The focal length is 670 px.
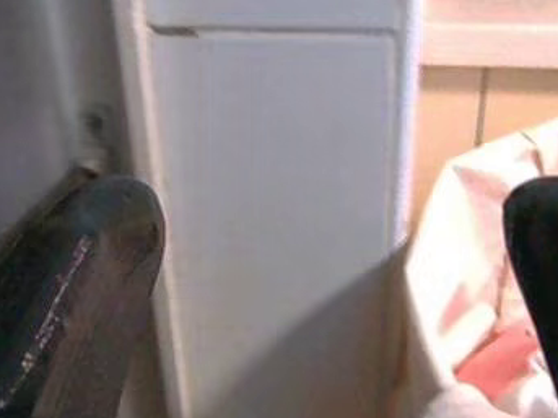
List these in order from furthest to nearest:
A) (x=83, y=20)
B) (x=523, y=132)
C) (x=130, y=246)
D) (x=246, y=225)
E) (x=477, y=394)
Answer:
(x=523, y=132) > (x=246, y=225) > (x=83, y=20) > (x=477, y=394) > (x=130, y=246)

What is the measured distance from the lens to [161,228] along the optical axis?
10.6 cm

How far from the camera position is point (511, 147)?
43.4 centimetres

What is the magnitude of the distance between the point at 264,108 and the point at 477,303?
0.702 ft

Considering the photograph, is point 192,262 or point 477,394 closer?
point 477,394

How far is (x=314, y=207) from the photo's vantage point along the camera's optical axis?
362 millimetres

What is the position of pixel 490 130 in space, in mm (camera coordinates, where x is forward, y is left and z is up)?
(553, -179, 66)

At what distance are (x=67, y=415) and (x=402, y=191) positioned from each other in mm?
299

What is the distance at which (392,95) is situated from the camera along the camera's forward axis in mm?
322

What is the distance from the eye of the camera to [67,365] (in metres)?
0.068

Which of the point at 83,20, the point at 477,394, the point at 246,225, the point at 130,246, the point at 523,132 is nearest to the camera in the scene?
the point at 130,246

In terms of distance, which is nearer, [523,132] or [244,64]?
[244,64]

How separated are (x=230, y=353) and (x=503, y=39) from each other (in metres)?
0.318

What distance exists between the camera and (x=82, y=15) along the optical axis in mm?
304

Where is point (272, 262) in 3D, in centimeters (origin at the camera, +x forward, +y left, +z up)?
(38.6, 0.4, -3.1)

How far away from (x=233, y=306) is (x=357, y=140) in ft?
0.444

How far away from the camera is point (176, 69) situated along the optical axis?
325 mm

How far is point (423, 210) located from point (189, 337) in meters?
0.169

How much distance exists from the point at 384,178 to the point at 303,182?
4.3cm

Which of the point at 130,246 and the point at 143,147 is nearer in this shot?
the point at 130,246

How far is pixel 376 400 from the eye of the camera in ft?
1.399

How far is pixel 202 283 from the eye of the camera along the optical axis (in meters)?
0.399

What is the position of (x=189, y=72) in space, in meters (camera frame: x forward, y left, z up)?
(0.325, 0.045, 0.069)
